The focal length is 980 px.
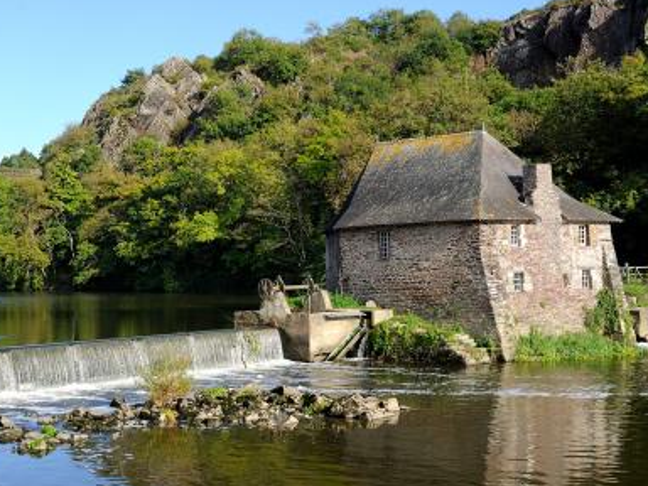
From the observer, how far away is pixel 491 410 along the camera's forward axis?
2616 centimetres

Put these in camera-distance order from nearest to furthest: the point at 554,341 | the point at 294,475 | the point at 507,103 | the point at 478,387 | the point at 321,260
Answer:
1. the point at 294,475
2. the point at 478,387
3. the point at 554,341
4. the point at 321,260
5. the point at 507,103

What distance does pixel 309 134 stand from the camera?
68.3 m

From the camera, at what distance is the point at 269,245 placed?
2674 inches

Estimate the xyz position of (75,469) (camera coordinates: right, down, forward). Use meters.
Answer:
(-5.07, 4.63, 19.89)

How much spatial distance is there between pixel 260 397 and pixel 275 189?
1619 inches

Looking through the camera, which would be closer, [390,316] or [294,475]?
[294,475]

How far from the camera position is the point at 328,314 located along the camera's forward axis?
3727cm

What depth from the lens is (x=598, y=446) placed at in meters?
21.9

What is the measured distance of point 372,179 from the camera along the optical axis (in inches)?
1651

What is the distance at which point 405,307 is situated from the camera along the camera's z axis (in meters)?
38.4

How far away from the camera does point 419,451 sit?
21374 millimetres

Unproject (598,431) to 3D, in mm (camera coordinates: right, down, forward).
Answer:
(6520, 4477, 23537)

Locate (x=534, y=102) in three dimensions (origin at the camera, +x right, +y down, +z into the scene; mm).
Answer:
(16228, -10889, 76623)

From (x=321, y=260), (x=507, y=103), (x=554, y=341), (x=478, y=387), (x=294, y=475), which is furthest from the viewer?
(x=507, y=103)

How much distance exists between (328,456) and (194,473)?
10.0 feet

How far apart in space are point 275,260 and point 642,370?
38971 mm

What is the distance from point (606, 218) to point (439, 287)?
26.8 feet

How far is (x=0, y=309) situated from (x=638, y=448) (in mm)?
52108

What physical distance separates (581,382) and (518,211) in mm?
7982

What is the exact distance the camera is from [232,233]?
74.3m

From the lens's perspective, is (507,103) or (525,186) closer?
(525,186)

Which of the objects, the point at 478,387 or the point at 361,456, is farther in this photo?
the point at 478,387
